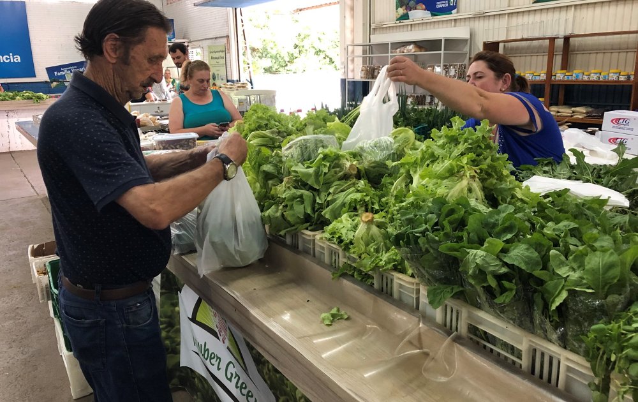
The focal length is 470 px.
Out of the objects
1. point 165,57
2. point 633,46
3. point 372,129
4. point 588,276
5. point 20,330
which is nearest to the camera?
point 588,276

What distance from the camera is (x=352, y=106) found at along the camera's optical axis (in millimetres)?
4078

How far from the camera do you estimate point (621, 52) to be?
19.6 feet

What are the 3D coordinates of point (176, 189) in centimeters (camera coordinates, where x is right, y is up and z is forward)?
(-44, 4, 144)

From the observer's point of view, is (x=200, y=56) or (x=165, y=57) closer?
(x=165, y=57)

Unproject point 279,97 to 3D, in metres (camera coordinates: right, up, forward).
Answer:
(-1.27, 3.29, 14.88)

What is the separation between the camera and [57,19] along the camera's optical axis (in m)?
13.7

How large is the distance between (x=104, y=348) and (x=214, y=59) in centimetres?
740

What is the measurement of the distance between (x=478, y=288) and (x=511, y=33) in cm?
708

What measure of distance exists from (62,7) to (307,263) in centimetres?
1515

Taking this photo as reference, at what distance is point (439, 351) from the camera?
1322 mm

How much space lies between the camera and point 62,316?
5.82 ft

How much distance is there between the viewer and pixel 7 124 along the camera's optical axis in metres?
11.6

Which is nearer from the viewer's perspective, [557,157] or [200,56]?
[557,157]

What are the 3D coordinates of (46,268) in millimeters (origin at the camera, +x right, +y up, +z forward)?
(-1790, -442, 3061)

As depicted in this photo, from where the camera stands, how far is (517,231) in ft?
3.99

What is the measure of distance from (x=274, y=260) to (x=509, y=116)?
132 cm

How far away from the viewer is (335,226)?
5.82 ft

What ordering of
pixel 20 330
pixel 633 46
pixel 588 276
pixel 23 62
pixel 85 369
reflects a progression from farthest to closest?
1. pixel 23 62
2. pixel 633 46
3. pixel 20 330
4. pixel 85 369
5. pixel 588 276

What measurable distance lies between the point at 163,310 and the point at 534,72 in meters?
6.08

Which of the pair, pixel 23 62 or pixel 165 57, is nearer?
pixel 165 57

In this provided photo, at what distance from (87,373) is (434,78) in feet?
6.48

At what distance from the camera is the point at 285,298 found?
1.80m
